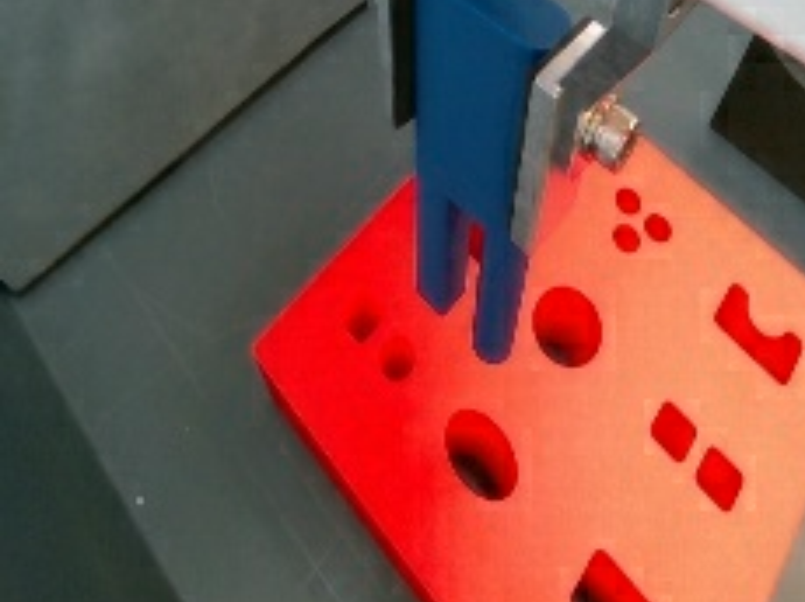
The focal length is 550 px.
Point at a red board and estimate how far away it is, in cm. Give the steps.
Location: (610, 509)
Endpoints: (425, 596), (748, 232)
Apparent size = √((748 - 425)² + (596 - 232)²) = 487 px
True size ≈ 23.0 cm
Distance = focal length × true size / apparent size = 550 × 23.0 / 487 = 26.0 cm
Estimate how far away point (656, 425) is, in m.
0.28
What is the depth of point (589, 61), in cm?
10.9
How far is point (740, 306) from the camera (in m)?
0.30
